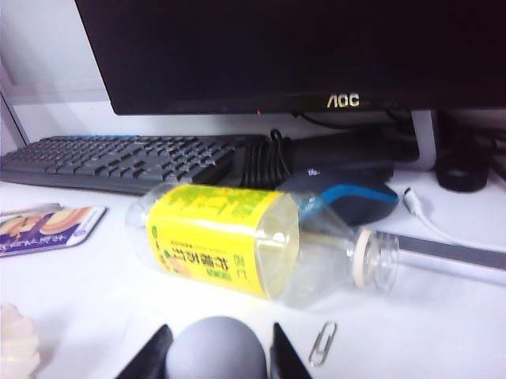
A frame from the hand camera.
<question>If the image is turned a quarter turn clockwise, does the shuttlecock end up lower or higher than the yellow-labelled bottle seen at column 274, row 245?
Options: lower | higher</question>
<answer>higher</answer>
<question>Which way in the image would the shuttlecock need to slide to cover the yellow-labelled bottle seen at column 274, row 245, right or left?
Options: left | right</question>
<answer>right</answer>
